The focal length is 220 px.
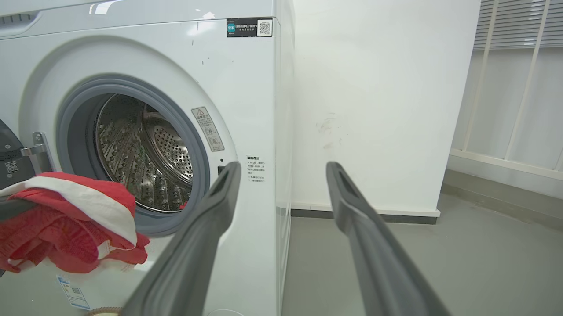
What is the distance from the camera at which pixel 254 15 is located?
304 millimetres

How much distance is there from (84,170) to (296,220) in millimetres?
839

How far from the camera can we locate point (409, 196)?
3.274 ft

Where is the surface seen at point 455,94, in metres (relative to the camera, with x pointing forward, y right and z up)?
(0.852, 0.702, 0.247)

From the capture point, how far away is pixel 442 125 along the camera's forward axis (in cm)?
89.3

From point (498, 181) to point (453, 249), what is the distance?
79.5cm

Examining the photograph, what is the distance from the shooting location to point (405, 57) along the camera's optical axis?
0.835 m

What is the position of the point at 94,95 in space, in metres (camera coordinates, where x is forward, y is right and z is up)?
(0.392, -0.346, 0.111)

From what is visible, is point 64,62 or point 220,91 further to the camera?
point 64,62

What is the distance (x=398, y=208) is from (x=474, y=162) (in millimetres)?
771

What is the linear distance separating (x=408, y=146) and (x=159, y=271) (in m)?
1.054

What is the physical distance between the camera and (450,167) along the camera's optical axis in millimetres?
1428

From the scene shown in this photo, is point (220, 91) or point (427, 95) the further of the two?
point (427, 95)

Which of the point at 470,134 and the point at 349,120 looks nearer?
the point at 349,120

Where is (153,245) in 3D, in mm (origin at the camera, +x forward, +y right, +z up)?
(487, -289, -206)

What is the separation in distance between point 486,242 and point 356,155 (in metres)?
0.655

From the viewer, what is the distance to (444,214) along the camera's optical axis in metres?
1.094

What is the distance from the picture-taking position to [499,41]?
3.660 feet

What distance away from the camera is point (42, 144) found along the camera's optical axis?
435 mm

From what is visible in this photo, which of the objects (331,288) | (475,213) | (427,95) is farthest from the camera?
(475,213)

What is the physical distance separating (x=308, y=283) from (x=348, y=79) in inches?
30.83

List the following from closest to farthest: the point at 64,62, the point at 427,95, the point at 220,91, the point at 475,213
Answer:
1. the point at 220,91
2. the point at 64,62
3. the point at 427,95
4. the point at 475,213

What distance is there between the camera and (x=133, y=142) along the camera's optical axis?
77.1 centimetres
